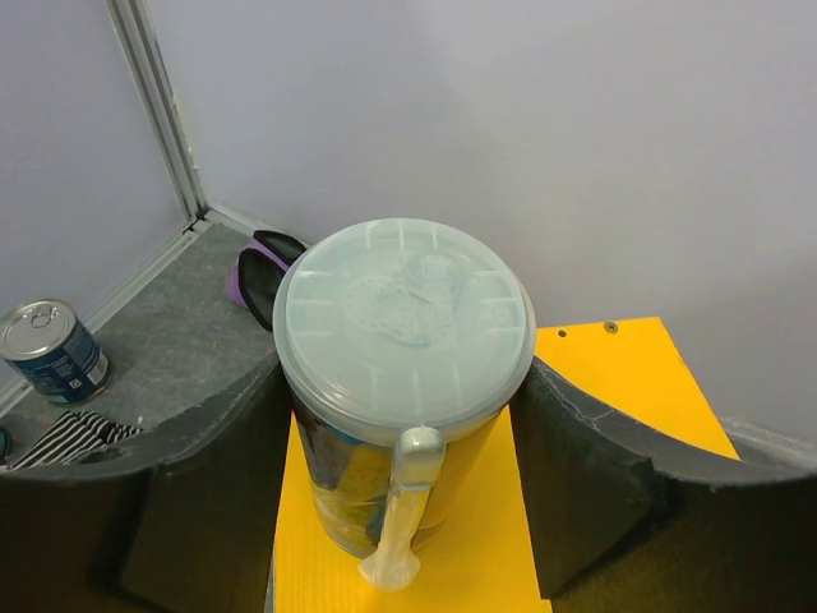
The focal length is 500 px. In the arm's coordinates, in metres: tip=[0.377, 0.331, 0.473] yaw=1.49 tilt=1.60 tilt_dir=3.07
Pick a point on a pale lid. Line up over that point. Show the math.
Pale lid: at (404, 326)
Spot straight below the gripper: (402, 364)
Error right in the picture: about -0.001 m
Error up in the picture: about -0.011 m, ignoring height (the point only appears above the landing spot because of the viewpoint)
Picture right, in the arm's axes = (cos(yaw), sin(yaw)) = (cos(1.49), sin(1.49)) = (0.081, 0.997)
Picture up, in the arm's axes = (-sin(yaw), cos(yaw)) = (-0.997, 0.081)
Move = error right * picture right + error up * picture up = -0.001 * (0.081, 0.997) + (-0.011) * (-0.997, 0.081) = (0.011, -0.002) m
New position = tip + move = (0.377, 0.331) + (0.011, -0.002) = (0.388, 0.329) m
Length of the move = sqrt(0.011^2 + (-0.002)^2) = 0.011 m
Lined up before the move (within 0.02 m)? 0.011 < 0.02, so yes
